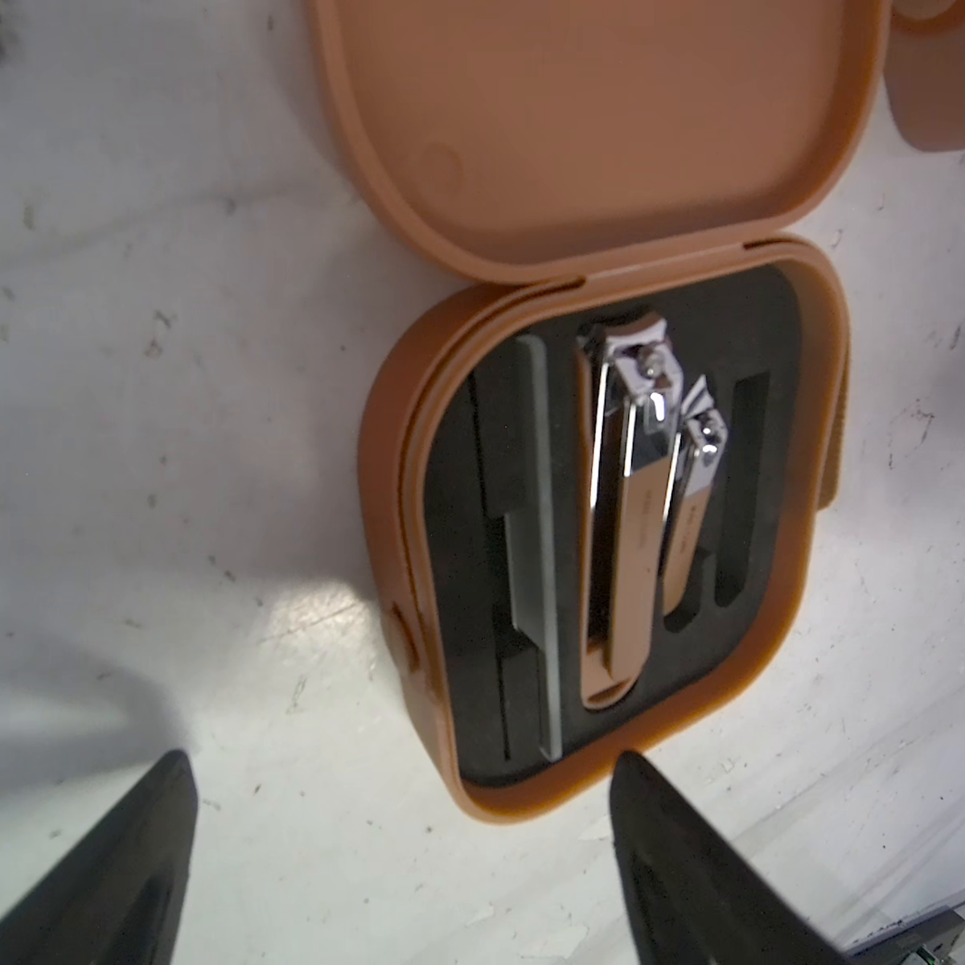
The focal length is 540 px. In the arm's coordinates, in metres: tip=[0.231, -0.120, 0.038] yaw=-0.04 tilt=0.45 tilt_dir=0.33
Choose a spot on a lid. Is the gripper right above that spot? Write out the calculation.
Lid: at (559, 138)
Where the gripper would land: (363, 691)
Offset right in the image ≈ 0.032 m
Offset up in the image ≈ 0.099 m
Image right, in the arm's axes = (cos(yaw), sin(yaw)) = (cos(-0.04), sin(-0.04)) = (0.999, -0.040)
Image up, in the arm's axes = (-sin(yaw), cos(yaw)) = (0.040, 0.999)
Move = offset right × image right + offset up × image up = 0.032 × (0.999, -0.040) + 0.099 × (0.040, 0.999) = (0.036, 0.098) m
Target = tip + move = (0.231, -0.120) + (0.036, 0.098) = (0.267, -0.022) m
Distance to move = √(0.036² + 0.098²) = 0.104 m
Lined up (within 0.02 m)? 0.104 ≥ 0.02, so no
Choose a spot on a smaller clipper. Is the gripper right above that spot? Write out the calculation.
Smaller clipper: at (704, 430)
Where the gripper would land: (363, 691)
Offset right in the image ≈ 0.070 m
Offset up in the image ≈ 0.051 m
Image right, in the arm's axes = (cos(yaw), sin(yaw)) = (cos(-0.04), sin(-0.04)) = (0.999, -0.040)
Image up, in the arm's axes = (-sin(yaw), cos(yaw)) = (0.040, 0.999)
Move = offset right × image right + offset up × image up = 0.070 × (0.999, -0.040) + 0.051 × (0.040, 0.999) = (0.072, 0.048) m
Target = tip + move = (0.231, -0.120) + (0.072, 0.048) = (0.303, -0.072) m
Distance to move = √(0.072² + 0.048²) = 0.087 m
Lined up (within 0.02 m)? 0.087 ≥ 0.02, so no
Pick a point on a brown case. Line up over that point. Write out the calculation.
Brown case: at (483, 102)
Where the gripper would land: (363, 691)
Offset right in the image ≈ 0.018 m
Offset up in the image ≈ 0.103 m
Image right, in the arm's axes = (cos(yaw), sin(yaw)) = (cos(-0.04), sin(-0.04)) = (0.999, -0.040)
Image up, in the arm's axes = (-sin(yaw), cos(yaw)) = (0.040, 0.999)
Move = offset right × image right + offset up × image up = 0.018 × (0.999, -0.040) + 0.103 × (0.040, 0.999) = (0.022, 0.102) m
Target = tip + move = (0.231, -0.120) + (0.022, 0.102) = (0.253, -0.018) m
Distance to move = √(0.022² + 0.102²) = 0.104 m
Lined up already (within 0.02 m)? 0.104 ≥ 0.02, so no
